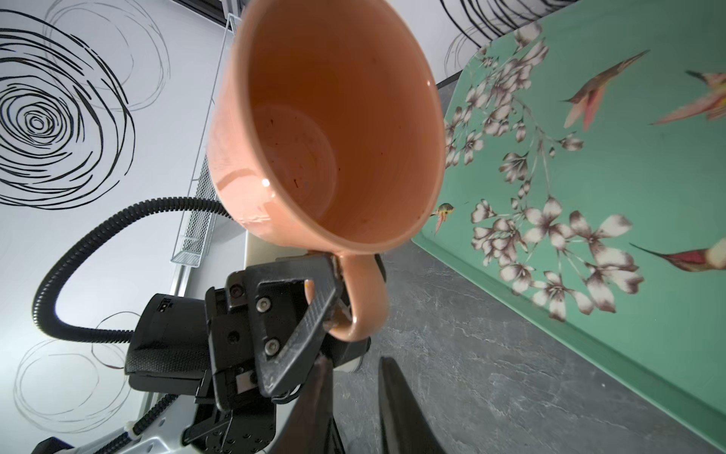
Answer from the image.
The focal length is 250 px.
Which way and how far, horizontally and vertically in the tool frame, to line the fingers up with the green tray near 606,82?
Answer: 9 inches right, 4 inches up
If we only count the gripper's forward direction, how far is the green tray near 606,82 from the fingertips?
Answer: 8 inches
